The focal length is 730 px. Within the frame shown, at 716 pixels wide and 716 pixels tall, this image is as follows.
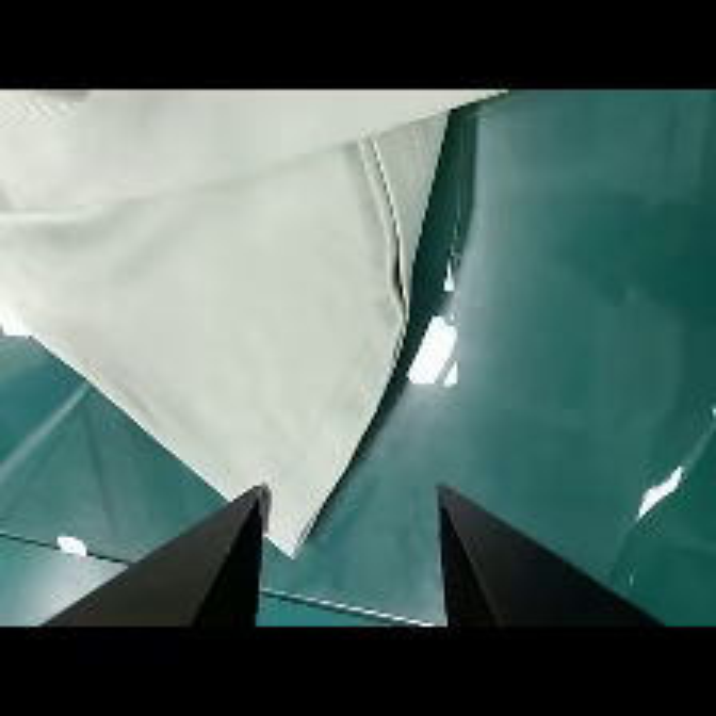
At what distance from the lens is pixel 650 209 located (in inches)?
9.26

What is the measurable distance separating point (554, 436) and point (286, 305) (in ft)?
0.384

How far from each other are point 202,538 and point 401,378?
17.7 cm

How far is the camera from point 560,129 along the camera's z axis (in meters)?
0.238

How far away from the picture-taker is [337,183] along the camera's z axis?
268 millimetres

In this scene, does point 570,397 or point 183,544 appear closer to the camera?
point 183,544

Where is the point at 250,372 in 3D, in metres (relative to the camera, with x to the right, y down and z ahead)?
(-0.026, -0.011, 0.320)

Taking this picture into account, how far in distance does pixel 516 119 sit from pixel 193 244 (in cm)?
13.7

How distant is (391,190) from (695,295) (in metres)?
0.106

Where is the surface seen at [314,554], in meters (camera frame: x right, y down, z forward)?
(0.002, 0.077, 0.359)

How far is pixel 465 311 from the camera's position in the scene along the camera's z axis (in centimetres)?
27.5

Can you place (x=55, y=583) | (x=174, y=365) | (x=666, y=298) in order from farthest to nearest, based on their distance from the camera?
(x=55, y=583) → (x=174, y=365) → (x=666, y=298)

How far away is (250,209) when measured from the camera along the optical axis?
0.948 feet

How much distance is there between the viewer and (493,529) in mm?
145

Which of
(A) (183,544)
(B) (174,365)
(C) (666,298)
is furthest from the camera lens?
(B) (174,365)

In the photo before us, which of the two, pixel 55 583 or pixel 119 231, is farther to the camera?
pixel 55 583

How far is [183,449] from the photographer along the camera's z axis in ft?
1.180

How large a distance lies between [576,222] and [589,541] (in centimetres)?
12.4

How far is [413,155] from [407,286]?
46 millimetres

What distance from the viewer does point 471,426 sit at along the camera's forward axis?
0.959 feet

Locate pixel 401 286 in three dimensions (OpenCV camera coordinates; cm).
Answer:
(3.4, -4.2, 27.3)

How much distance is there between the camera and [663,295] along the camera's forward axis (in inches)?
9.55

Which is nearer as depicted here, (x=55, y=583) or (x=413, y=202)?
(x=413, y=202)
